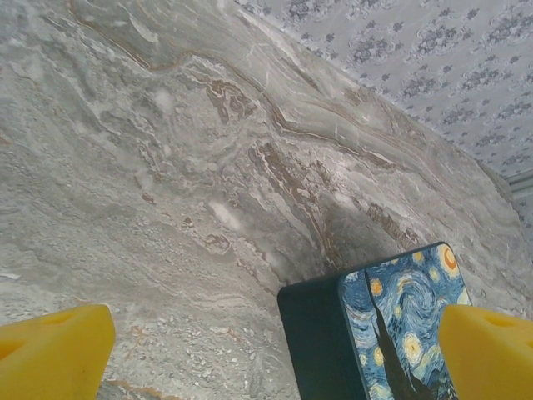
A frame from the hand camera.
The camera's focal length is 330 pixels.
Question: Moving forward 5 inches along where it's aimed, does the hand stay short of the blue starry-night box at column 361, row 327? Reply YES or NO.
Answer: NO

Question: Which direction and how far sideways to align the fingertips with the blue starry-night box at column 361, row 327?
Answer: 2.3 inches right

